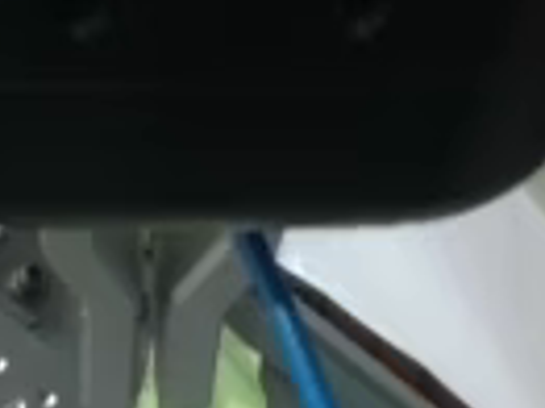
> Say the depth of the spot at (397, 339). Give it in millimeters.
about 536 millimeters
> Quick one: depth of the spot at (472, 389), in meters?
about 0.563 meters
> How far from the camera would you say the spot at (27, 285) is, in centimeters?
about 39.0 centimeters
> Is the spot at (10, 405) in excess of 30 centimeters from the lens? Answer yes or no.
yes
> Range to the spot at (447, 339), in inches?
about 22.3 inches
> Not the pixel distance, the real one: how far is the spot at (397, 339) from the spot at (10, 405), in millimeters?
about 209 millimeters
